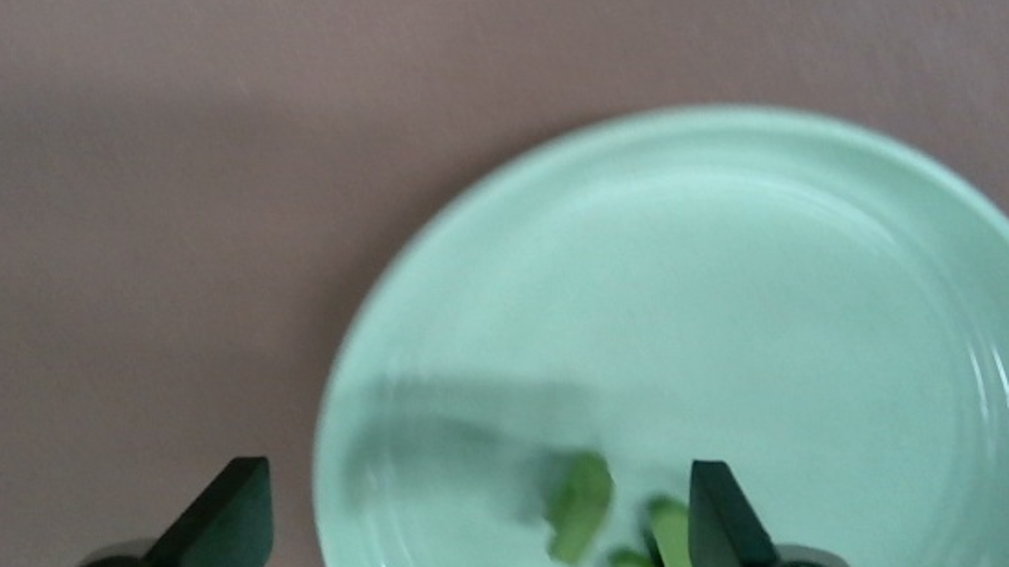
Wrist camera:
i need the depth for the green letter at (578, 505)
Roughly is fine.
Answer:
Around 19 cm.
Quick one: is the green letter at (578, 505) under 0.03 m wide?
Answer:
Yes.
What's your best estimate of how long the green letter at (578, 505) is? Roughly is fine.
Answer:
I'd guess 3 cm.
